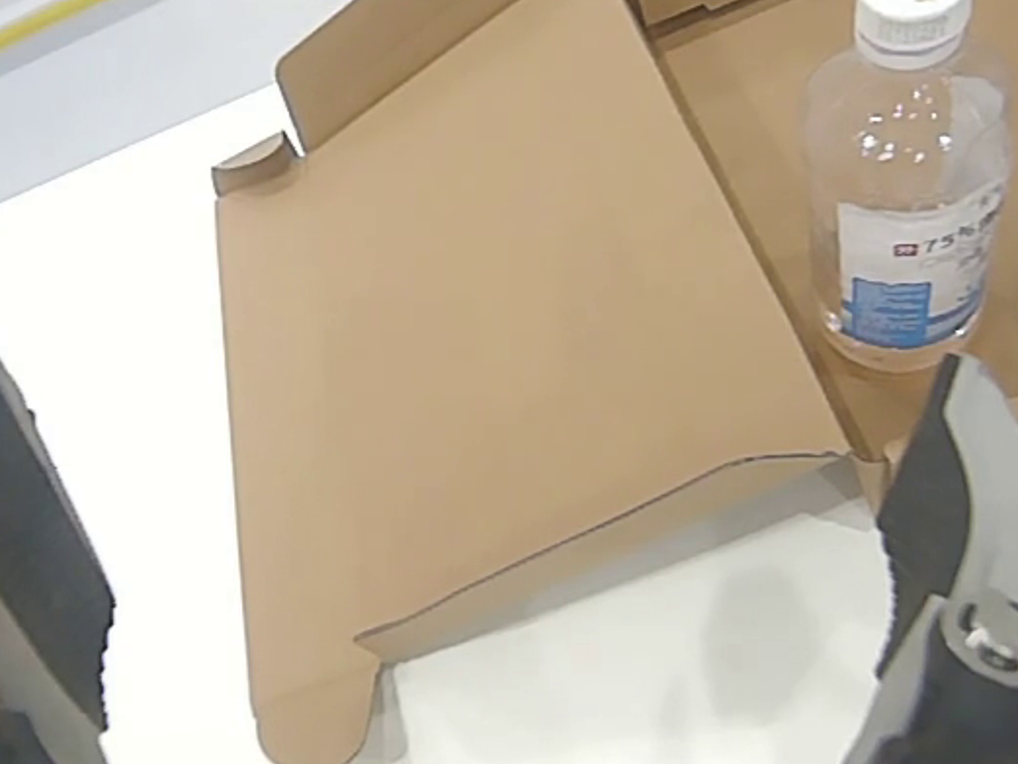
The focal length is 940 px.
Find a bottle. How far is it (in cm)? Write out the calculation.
Position in the image: (907, 114)
Endpoints: (807, 164), (1010, 150)
Size in pixels = √((1010 - 807)² + (164 - 150)²) = 203 px
Actual size ≈ 6.0 cm
Distance from the camera = focal length × actual size / size in pixels = 940 × 6.0 / 203 = 27.8 cm
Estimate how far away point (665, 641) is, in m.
0.366
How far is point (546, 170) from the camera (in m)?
0.442
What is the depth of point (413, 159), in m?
0.499
